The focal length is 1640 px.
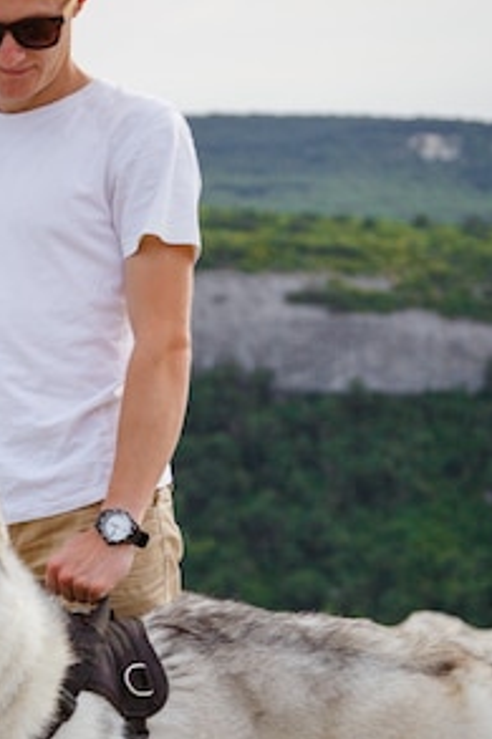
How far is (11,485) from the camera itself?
12.3ft

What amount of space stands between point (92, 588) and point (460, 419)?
50.6 m

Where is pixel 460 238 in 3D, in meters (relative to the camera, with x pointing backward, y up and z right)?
(-60.75, 4.80, 7.85)

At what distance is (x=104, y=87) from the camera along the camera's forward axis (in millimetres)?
3797

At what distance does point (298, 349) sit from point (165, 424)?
165 ft

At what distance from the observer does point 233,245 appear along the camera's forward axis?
185 ft

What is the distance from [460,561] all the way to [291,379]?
9111mm

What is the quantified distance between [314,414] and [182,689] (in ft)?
164

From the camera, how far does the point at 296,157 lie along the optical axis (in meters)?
73.0

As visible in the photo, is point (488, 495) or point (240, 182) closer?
point (488, 495)

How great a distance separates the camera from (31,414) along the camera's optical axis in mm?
3737

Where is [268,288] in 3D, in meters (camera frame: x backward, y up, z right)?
(-53.99, 2.65, 0.74)

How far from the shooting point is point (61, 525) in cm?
379

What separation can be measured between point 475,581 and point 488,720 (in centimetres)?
4401

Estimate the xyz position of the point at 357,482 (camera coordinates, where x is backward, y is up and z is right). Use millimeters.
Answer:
(-51118, -3539, 3450)

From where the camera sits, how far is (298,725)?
145 inches

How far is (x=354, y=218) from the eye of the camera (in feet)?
215

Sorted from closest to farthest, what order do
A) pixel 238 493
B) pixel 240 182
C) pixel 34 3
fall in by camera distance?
pixel 34 3
pixel 238 493
pixel 240 182

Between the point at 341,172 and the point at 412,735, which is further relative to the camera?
the point at 341,172

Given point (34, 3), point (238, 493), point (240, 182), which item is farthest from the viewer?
point (240, 182)

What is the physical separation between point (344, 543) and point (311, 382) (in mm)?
7669

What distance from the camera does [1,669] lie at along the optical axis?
11.2ft

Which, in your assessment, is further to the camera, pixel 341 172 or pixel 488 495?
pixel 341 172
